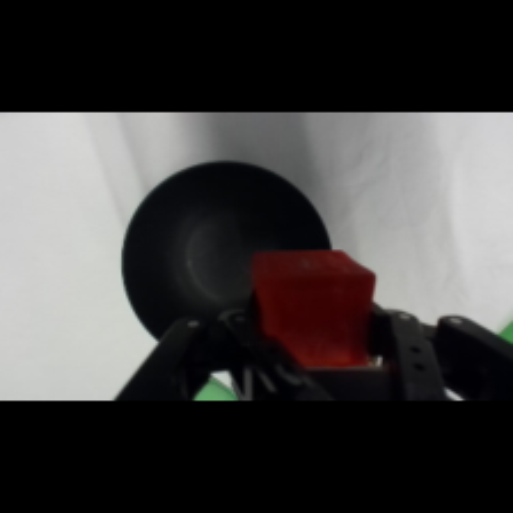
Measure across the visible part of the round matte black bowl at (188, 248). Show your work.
True size ≈ 16.5 cm
Edge pixels: (129, 297), (289, 185)
Size in pixels = √((289 - 129)² + (297 - 185)²) = 195 px
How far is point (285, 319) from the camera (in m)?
0.13
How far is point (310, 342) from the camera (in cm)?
13.1
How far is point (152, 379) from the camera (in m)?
0.08
